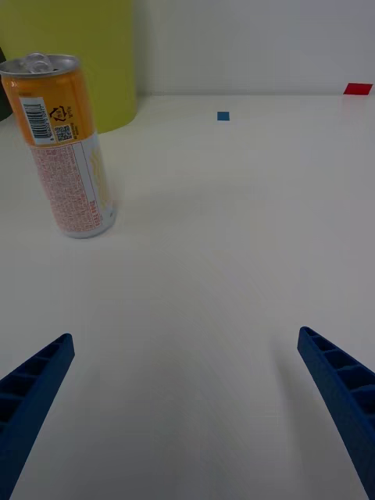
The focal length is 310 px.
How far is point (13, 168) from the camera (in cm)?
37.4
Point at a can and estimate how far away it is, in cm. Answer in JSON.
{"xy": [51, 105], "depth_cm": 19.1}
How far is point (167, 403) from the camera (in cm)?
17.2
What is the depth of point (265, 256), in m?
0.256
